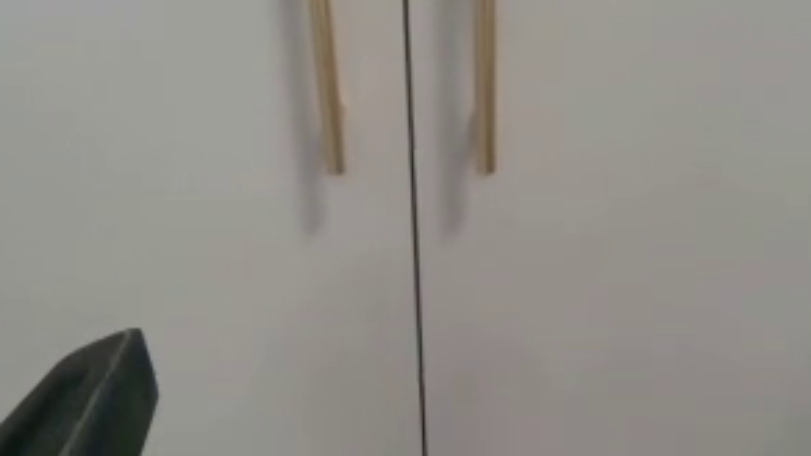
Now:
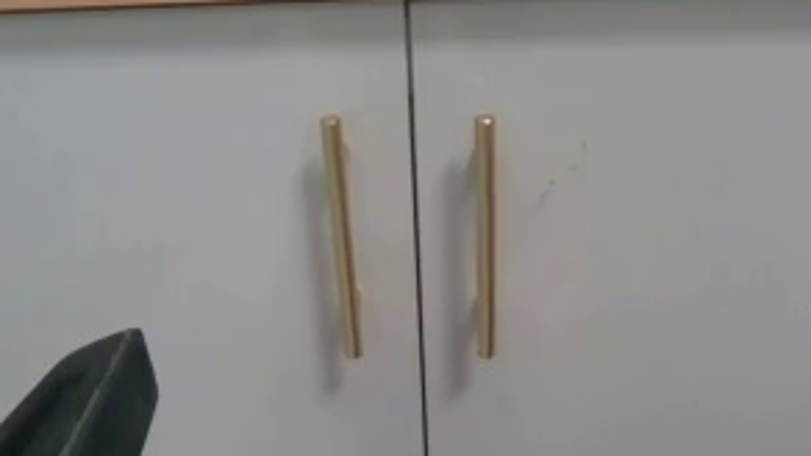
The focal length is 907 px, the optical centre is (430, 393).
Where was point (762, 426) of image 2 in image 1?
[791, 272]
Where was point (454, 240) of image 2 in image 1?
[448, 37]
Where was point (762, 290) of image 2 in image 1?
[794, 100]
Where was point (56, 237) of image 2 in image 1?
[3, 35]
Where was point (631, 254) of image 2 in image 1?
[648, 54]
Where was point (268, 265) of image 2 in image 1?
[240, 69]
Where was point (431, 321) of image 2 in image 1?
[424, 139]
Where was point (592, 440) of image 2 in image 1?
[603, 289]
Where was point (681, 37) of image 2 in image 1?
out of view
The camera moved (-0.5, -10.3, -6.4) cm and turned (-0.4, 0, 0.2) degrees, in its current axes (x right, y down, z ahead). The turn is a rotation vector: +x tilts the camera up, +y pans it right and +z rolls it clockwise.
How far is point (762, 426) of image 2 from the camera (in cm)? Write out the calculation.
Same point in image 1: (791, 272)
Lens distortion: small
With the camera's turn undone = (791, 272) rotated by (0.4, 0, -0.2) degrees = (791, 264)
Shift in y = 264 - 426 = -162 px
Pixels from centre = 264 - 393 = -129 px
Depth = (focal length * move down - pixels from centre * move ahead) / shift = (907 * (-10.3) - (-129) * (-6.4)) / (-162) = (-9342.1 - 825.6) / (-162) = -10167.7 / (-162) = 62.8 cm
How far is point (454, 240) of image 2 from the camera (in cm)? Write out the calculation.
Same point in image 1: (448, 37)
Lens distortion: small
With the camera's turn undone = (448, 37) rotated by (0.4, 0, -0.2) degrees = (447, 30)
Shift in y = 30 - 240 = -210 px
Pixels from centre = 30 - 393 = -363 px
Depth = (focal length * move down - pixels from centre * move ahead) / shift = (907 * (-10.3) - (-363) * (-6.4)) / (-210) = (-9342.1 - 2323.2) / (-210) = -11665.3 / (-210) = 55.5 cm
